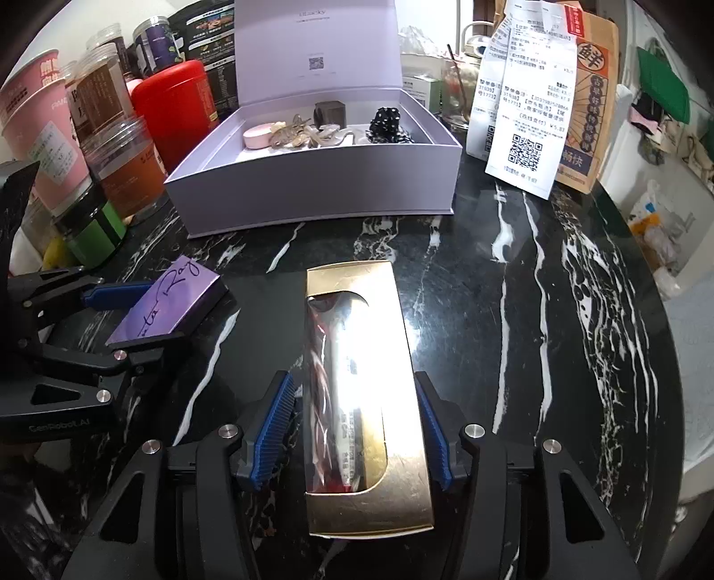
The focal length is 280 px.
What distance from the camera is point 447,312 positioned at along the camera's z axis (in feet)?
0.486

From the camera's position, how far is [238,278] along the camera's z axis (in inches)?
6.80

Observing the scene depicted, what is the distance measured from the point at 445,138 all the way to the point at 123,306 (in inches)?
10.46

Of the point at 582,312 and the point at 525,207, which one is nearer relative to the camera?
the point at 582,312

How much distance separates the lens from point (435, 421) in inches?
3.20

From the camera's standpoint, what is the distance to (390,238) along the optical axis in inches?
7.28

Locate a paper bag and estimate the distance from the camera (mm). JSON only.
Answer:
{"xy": [530, 111], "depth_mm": 177}

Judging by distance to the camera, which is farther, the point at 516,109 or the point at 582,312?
the point at 516,109

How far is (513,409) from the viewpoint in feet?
0.370

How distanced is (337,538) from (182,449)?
2.20 inches

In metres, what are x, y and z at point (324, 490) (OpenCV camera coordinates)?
(-0.008, 0.057, 0.070)

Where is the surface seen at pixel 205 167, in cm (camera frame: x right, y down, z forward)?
(-14.2, -13.2, 21.4)

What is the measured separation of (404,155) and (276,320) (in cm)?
13.2

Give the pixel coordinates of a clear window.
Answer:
(363, 392)

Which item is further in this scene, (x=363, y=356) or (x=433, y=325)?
(x=433, y=325)

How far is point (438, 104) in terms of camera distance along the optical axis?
32.0cm

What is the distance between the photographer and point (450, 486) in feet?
0.200

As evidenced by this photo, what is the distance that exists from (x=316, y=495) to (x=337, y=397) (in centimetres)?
3.4

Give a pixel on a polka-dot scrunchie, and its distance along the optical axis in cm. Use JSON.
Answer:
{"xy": [388, 125], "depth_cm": 21.6}

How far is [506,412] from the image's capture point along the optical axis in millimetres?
113
